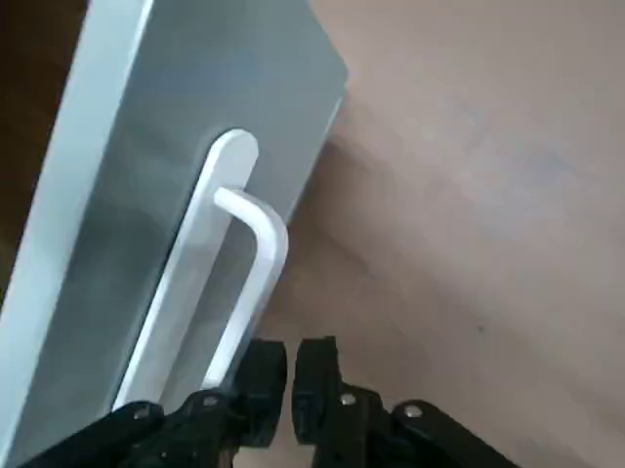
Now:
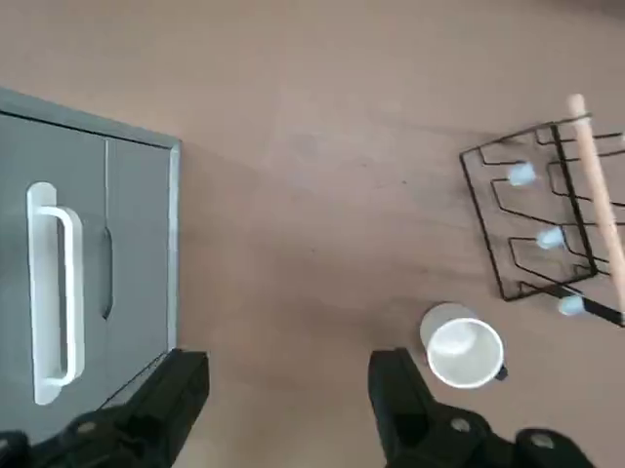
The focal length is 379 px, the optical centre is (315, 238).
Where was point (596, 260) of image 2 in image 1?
out of view
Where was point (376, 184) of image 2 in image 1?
out of view
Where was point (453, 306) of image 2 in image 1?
out of view
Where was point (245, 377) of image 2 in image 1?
[297, 446]
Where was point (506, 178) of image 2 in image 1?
out of view
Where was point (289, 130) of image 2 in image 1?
[523, 136]
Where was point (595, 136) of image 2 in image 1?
out of view
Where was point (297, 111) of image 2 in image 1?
[551, 111]
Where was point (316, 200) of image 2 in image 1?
[517, 259]
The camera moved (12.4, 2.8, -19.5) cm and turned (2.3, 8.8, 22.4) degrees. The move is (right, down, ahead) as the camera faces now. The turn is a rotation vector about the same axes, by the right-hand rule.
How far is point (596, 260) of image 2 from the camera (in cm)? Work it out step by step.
In image 1: out of view, so can't triangulate
Depth ≈ 53.0 cm
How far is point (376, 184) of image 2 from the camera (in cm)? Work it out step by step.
In image 1: out of view, so can't triangulate
Depth ≈ 54.7 cm
